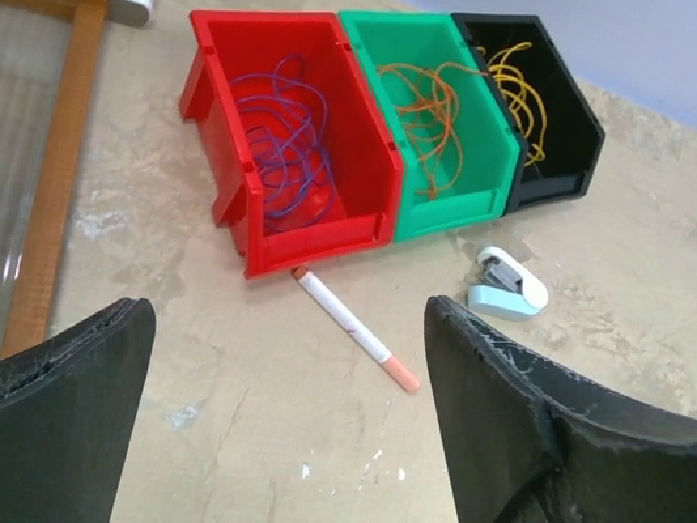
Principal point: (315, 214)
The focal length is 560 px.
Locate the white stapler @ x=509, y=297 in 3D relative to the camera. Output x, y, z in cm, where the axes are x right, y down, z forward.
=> (15.9, 6.8, 46.2)
